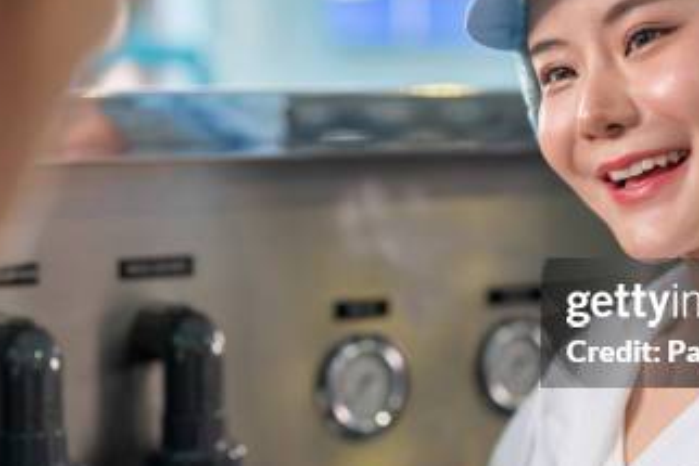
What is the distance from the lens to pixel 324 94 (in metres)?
1.08

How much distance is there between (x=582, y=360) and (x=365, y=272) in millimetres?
202

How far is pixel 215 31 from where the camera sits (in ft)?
10.2

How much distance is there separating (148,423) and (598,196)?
35cm

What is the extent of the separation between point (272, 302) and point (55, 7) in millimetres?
716

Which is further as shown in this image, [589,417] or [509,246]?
[509,246]

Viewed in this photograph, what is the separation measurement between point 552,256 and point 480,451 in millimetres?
153

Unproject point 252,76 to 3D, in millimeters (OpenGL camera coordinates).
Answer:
(-192, 310, -3149)

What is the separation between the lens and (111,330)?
103 centimetres

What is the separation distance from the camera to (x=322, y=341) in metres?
1.11

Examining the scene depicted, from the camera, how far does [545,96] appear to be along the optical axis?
0.90 metres

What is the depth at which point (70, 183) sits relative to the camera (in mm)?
1008

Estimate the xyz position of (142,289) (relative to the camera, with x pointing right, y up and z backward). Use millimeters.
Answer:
(-135, -37, -1041)

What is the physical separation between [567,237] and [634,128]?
346 mm

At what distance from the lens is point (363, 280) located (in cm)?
112

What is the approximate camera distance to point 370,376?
1.12 meters

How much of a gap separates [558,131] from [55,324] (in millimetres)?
349

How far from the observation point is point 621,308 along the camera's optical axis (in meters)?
0.97

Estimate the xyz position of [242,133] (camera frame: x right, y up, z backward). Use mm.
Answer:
(-72, 67, -1059)

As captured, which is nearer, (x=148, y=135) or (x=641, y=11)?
(x=641, y=11)

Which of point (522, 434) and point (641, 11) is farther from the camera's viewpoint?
point (522, 434)
